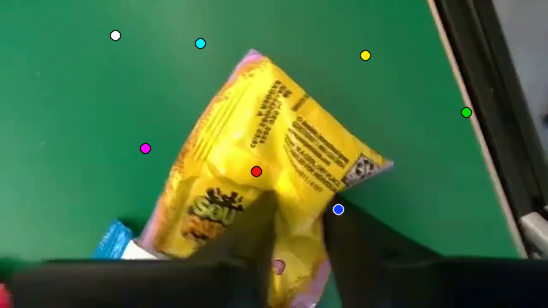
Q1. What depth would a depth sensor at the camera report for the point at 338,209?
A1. 3 inches

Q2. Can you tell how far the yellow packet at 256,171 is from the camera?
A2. 4 inches

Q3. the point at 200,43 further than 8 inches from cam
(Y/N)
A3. N

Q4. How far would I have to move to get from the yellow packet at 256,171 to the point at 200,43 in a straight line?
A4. 2 inches

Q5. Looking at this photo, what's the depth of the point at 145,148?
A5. 4 inches

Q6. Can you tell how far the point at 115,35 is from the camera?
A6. 4 inches

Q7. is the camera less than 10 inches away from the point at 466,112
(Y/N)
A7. Y

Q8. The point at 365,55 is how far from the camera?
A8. 4 inches

